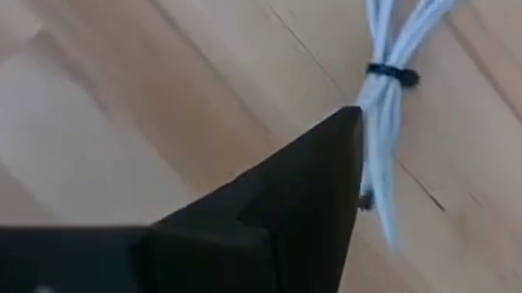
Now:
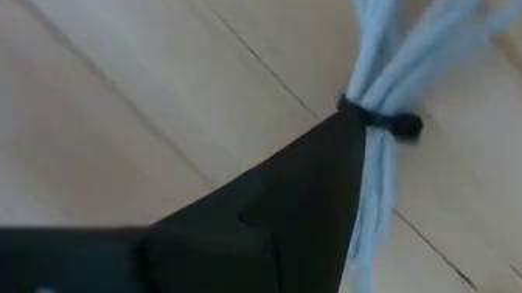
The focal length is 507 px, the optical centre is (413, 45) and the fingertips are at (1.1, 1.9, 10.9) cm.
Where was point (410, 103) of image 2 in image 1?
[407, 64]
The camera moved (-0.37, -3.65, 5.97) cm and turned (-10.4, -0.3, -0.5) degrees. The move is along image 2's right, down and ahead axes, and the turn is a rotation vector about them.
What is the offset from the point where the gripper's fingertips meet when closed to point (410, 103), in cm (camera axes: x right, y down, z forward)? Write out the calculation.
Match in image 1: (407, 64)
Lens distortion: small
With the camera's turn undone = (407, 64) rotated by (10.4, 0.3, 0.5) degrees = (410, -29)
Parallax in y = -29 - 103 = -132 px
Pixels from centre = -29 - 45 = -74 px
Depth = (focal length * move down - pixels from centre * move ahead) / parallax = (507 * (-3.65) - (-74) * 5.97) / (-132) = (-1850.55 - (-441.78)) / (-132) = -1408.77 / (-132) = 10.7 cm
Right of the camera = (x - centre x) * depth / focal length = (410 - 413) * 10.7 / 507 = -0.1 cm
Down from the camera = (y - centre y) * depth / focal length = (103 - 45) * 10.7 / 507 = 1.2 cm
From the fingertips = (right, down, depth) - fingertips = (-0.1, 1.2, 10.7) - (1.1, 1.9, 10.9) = (-1.2, -0.7, -0.2) cm
Between the fingers? yes
